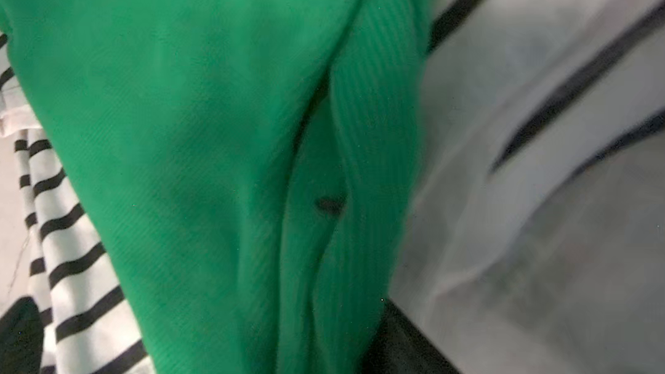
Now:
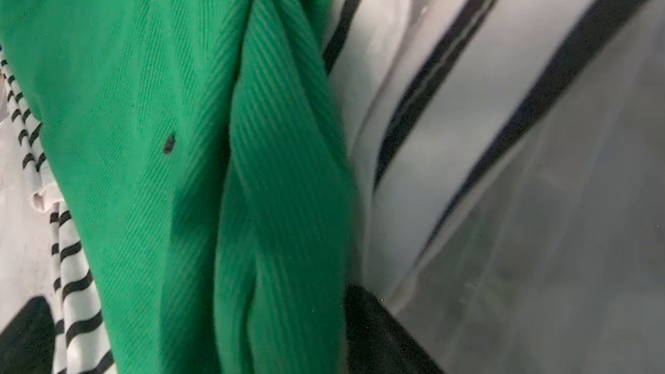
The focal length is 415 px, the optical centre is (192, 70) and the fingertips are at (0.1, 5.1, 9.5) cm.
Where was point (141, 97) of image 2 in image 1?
[175, 32]
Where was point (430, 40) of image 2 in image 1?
[594, 46]
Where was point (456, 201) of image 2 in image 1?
[553, 195]
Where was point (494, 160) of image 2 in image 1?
[592, 164]
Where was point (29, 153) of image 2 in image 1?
out of view
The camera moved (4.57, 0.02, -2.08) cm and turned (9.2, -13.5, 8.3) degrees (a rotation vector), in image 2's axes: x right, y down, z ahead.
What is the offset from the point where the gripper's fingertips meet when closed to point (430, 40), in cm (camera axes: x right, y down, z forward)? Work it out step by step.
Match in image 1: (594, 46)
Lens distortion: small
With the camera's turn undone = (594, 46) rotated by (-9.2, 13.5, -8.3) degrees = (833, 31)
Disparity in x = 833 − 430 = 403 px
Pixels from centre = 833 − 192 = 641 px
Depth = (focal length × move right − pixels from centre × move ahead) ÷ disparity = (415 × 4.57 − 641 × (-2.08)) ÷ 403 = (1896.55 − (-1333.28)) ÷ 403 = 3229.83 ÷ 403 = 8.0 cm
Right of the camera = (x − centre x) × depth ÷ focal length = (430 − 192) × 8.0 ÷ 415 = 4.6 cm
Down from the camera = (y − centre y) × depth ÷ focal length = (40 − 70) × 8.0 ÷ 415 = -0.6 cm
Offset = (right, down, depth) − fingertips = (4.6, -0.6, 8.0) − (0.1, 5.1, 9.5) = (4.5, -5.7, -1.5) cm
Would the fingertips close on that exact spot? no
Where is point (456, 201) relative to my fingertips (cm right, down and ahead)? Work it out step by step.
Match in image 1: (553, 195)
Lens distortion: small
With the camera's turn undone = (553, 195) rotated by (-9.2, 13.5, -8.3) degrees = (840, 241)
Disparity in x = 840 − 456 = 384 px
Pixels from centre = 840 − 192 = 648 px
Depth = (focal length × move right − pixels from centre × move ahead) ÷ disparity = (415 × 4.57 − 648 × (-2.08)) ÷ 384 = (1896.55 − (-1347.84)) ÷ 384 = 3244.39 ÷ 384 = 8.4 cm
Right of the camera ≈ 5.4 cm
Down from the camera ≈ 2.5 cm
Offset = (right, down, depth) − fingertips = (5.4, 2.5, 8.4) − (0.1, 5.1, 9.5) = (5.3, -2.6, -1.1) cm
Would the fingertips close on that exact spot? no
